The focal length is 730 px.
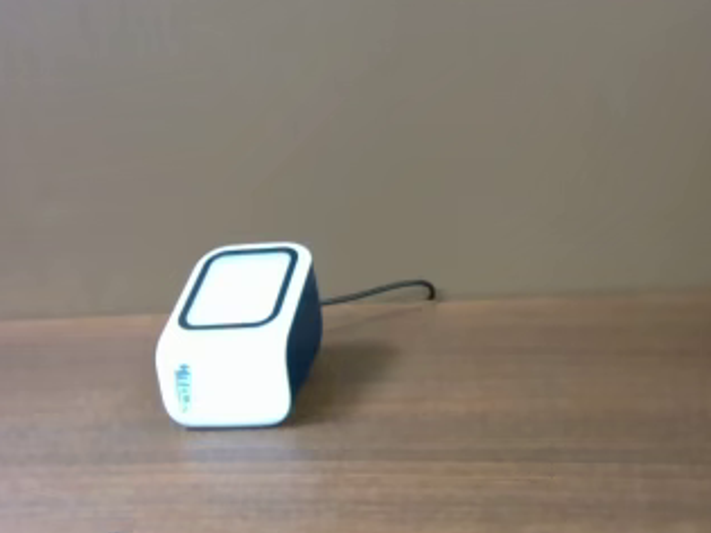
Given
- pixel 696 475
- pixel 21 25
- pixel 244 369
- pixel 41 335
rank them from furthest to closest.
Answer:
pixel 41 335 > pixel 21 25 > pixel 244 369 > pixel 696 475

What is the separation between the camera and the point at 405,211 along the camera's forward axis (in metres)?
0.62

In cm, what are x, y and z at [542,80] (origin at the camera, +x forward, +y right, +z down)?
(55.3, 14.4, -14.3)

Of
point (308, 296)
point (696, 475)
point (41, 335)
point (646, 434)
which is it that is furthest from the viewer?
point (41, 335)

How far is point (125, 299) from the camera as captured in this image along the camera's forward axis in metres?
0.73

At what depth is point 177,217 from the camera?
0.68 meters

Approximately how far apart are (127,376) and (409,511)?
305 millimetres

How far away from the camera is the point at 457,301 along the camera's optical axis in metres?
0.63

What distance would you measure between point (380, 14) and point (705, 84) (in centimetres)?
25.1

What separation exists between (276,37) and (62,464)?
0.34 meters

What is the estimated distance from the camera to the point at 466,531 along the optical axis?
36.2cm

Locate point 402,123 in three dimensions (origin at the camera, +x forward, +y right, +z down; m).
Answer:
(0.596, 0.040, -0.114)

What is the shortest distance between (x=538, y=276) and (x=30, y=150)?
17.75 inches

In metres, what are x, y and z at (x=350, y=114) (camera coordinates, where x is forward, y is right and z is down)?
(0.605, -0.001, -0.121)

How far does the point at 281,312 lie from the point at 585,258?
0.26 m

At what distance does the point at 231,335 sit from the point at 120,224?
0.26m

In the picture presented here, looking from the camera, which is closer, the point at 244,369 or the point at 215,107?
the point at 244,369

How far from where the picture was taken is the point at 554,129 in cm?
56.4

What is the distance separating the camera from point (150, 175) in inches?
26.49

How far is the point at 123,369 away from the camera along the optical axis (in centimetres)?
61.9

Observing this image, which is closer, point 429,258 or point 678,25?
point 678,25

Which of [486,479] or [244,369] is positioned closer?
[486,479]

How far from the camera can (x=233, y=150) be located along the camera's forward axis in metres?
0.64
